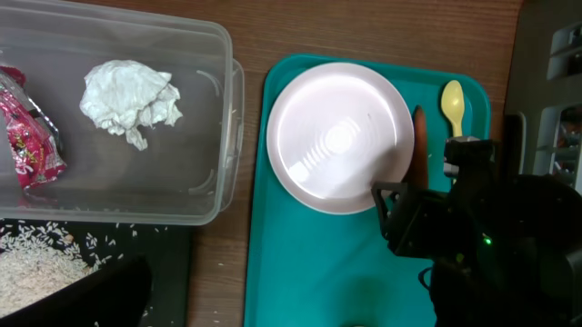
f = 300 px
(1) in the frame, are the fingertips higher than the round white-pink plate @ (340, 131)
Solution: No.
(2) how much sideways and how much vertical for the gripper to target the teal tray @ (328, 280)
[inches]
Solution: 1.9 inches to the right and 9.2 inches down.
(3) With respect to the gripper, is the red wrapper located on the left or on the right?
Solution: Left for the red wrapper.
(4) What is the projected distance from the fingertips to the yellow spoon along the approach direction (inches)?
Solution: Estimated 12.4 inches.
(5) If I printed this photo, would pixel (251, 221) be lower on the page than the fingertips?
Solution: No.
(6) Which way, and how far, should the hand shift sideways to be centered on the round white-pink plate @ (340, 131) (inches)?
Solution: 2.5 inches to the right, more or less.
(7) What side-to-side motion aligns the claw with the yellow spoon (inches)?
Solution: My estimate is 8.3 inches to the right.
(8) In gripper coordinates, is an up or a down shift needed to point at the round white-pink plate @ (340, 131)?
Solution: You'd move down.
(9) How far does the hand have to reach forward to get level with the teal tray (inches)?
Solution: Around 8.2 inches to go.
